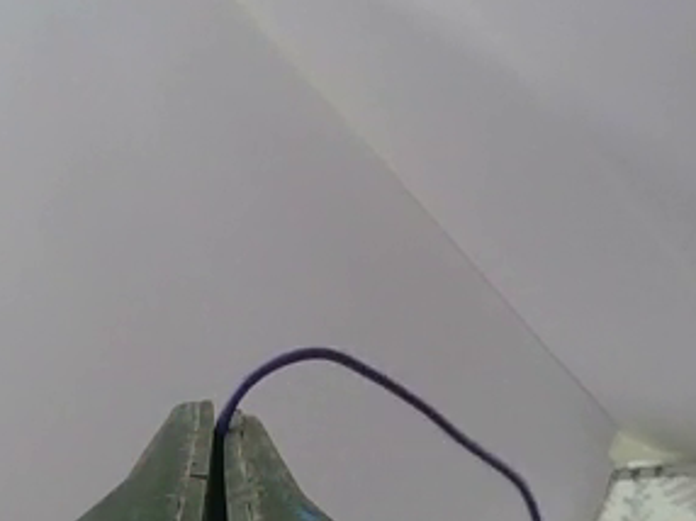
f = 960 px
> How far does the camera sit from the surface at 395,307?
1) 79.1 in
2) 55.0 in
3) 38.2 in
3
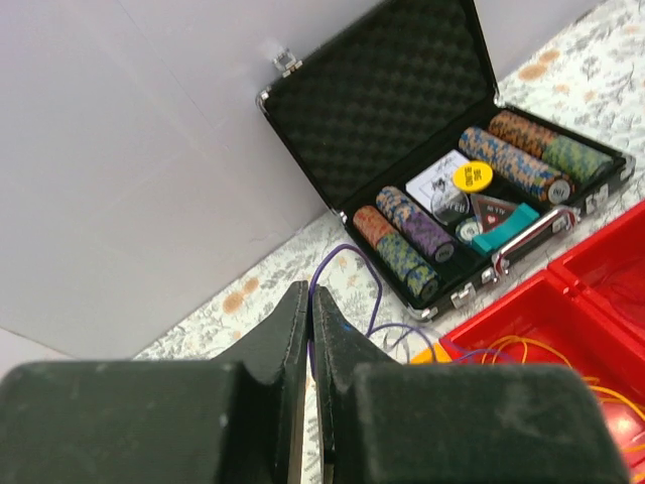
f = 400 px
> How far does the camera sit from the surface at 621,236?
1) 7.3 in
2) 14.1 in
2
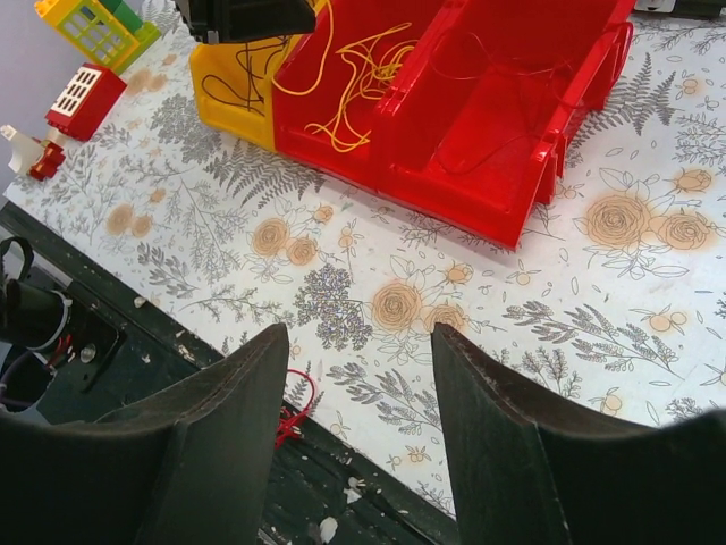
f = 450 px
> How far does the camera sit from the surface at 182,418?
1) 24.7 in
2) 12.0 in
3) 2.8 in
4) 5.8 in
3
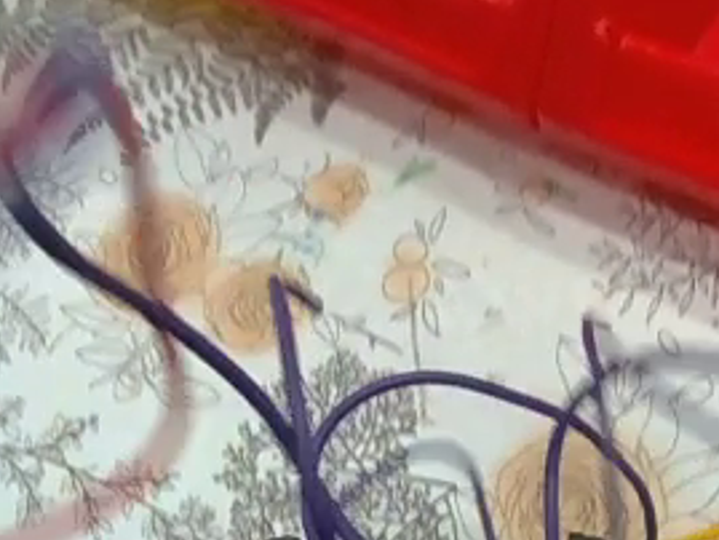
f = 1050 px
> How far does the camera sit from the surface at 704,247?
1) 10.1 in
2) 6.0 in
1
